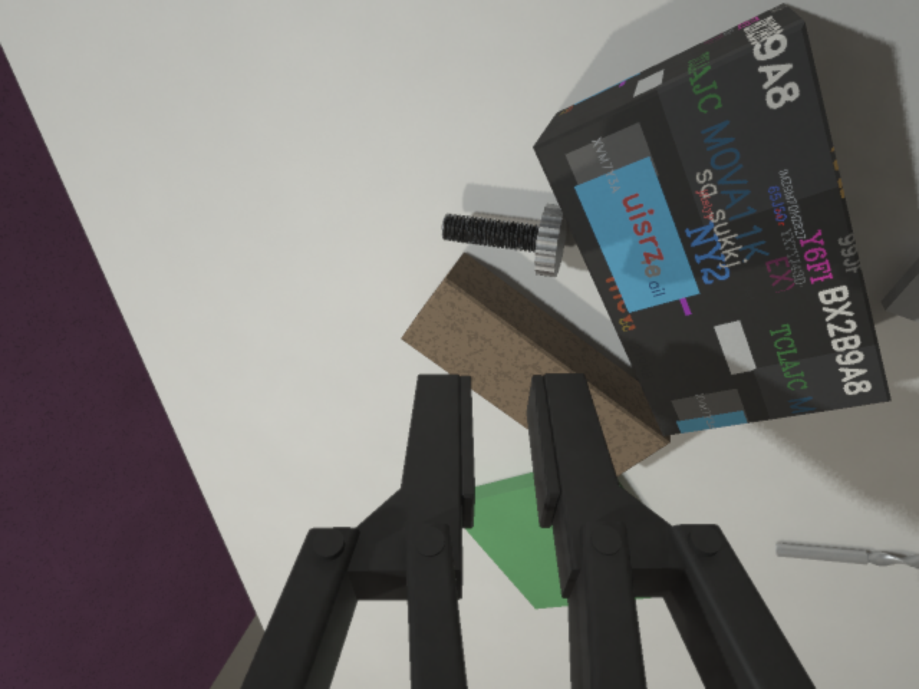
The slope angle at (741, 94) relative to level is 0°.
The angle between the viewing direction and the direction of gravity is 40°.
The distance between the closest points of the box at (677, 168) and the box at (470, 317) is 0.9 centimetres.
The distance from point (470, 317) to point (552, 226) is 3.7 centimetres.
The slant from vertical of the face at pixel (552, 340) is 0°.
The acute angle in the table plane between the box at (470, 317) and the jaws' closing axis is 32°.
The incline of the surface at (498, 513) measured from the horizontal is 0°.
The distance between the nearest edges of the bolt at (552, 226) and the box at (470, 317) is 0.7 centimetres.
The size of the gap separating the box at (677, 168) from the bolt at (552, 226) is 0.5 centimetres.
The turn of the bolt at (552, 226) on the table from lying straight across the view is 0°.
